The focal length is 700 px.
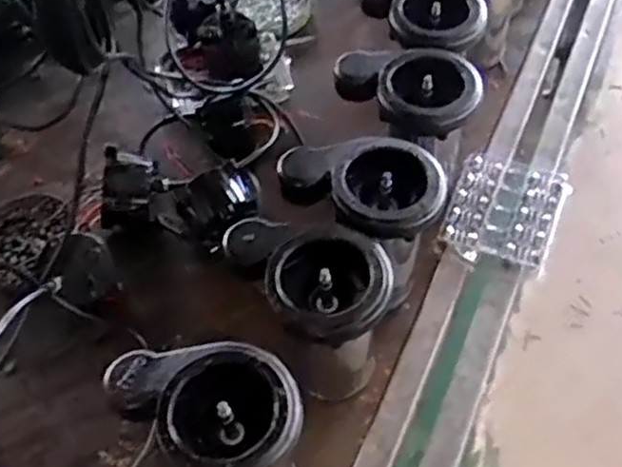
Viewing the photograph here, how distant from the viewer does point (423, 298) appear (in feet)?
2.767

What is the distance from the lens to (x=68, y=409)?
0.776 metres

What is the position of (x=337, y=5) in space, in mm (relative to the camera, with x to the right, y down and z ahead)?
(46, -398, 1235)

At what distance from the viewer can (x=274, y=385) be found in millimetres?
590

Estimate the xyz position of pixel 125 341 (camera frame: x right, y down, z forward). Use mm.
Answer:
(-219, 128, 832)

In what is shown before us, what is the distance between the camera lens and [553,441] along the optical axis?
1544 millimetres

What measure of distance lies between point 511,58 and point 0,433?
875 millimetres

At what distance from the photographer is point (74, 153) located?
1035 mm

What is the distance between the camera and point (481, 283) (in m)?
0.848

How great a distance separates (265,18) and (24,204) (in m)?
0.495

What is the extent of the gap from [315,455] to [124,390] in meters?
0.241

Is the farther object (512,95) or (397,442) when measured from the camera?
(512,95)

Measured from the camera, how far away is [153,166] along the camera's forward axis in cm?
92.6

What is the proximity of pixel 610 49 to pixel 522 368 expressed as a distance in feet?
3.702

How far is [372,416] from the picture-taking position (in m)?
0.760

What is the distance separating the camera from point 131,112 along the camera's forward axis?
101.8 cm

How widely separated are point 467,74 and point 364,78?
11.8 cm

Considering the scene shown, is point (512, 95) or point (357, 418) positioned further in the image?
point (512, 95)

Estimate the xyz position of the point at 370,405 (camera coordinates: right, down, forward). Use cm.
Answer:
(6.5, 18.9, 76.4)

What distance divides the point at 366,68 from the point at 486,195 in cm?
23.7

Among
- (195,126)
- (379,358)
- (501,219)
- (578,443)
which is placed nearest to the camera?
(379,358)

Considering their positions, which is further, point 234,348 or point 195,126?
point 195,126

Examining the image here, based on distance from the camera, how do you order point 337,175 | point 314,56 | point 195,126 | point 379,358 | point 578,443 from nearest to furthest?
1. point 337,175
2. point 379,358
3. point 195,126
4. point 314,56
5. point 578,443
